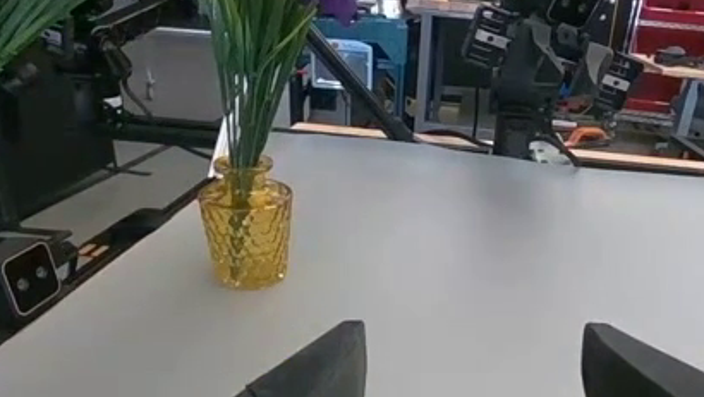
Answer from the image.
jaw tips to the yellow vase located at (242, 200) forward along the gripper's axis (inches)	12.7
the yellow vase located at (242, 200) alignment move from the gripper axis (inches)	6.0 left and 2.5 down
